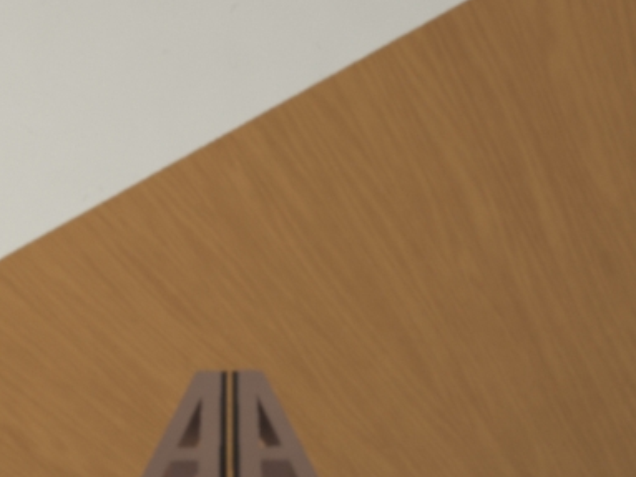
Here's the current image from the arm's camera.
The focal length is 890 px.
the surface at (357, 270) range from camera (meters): 1.41
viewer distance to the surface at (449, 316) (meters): 1.52
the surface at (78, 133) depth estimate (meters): 0.45
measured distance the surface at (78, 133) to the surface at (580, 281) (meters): 1.22
